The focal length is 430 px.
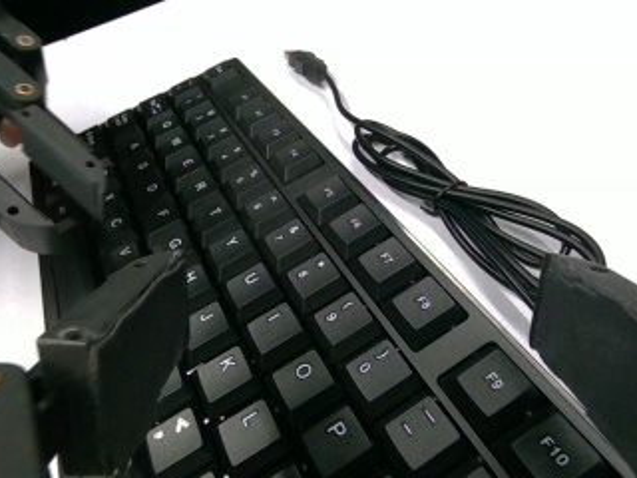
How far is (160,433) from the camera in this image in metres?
0.119

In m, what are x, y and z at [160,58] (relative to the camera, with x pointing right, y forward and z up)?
(-0.114, 0.311, 0.130)

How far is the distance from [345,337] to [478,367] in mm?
36

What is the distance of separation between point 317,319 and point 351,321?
0.034ft

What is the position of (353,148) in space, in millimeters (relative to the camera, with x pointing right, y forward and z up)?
(16, 200, 42)

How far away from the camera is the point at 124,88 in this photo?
291mm

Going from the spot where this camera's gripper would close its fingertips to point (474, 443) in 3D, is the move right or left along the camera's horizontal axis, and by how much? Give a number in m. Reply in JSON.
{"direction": "right", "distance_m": 0.030}

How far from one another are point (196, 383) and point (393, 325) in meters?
0.062

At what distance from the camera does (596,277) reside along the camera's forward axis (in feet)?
0.255

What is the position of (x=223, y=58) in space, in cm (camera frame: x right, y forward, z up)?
(-6.4, 29.3, 12.3)

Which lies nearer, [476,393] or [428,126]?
[476,393]

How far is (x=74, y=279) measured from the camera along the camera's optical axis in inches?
6.52

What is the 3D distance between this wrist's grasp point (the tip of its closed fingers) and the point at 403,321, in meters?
0.027

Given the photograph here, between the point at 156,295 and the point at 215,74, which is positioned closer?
the point at 156,295

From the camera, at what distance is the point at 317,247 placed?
0.150 m

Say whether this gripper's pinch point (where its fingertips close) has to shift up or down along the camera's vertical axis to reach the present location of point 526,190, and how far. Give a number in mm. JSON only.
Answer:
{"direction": "up", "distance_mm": 26}

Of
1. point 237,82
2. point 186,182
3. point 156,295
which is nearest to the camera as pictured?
point 156,295

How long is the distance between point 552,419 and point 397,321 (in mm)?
45

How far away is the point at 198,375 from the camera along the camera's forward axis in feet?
0.422

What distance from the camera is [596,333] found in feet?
0.243

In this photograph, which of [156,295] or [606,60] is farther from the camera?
[606,60]

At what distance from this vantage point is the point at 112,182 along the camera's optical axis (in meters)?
0.198

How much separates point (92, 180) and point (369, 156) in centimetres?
11.3

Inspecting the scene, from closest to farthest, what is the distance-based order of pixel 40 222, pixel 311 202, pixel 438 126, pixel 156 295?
pixel 156 295 → pixel 40 222 → pixel 311 202 → pixel 438 126

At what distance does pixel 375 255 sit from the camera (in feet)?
0.458

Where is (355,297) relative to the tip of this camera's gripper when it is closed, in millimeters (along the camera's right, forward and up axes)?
(3, 20, -11)

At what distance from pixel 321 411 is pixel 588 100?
18.9 centimetres
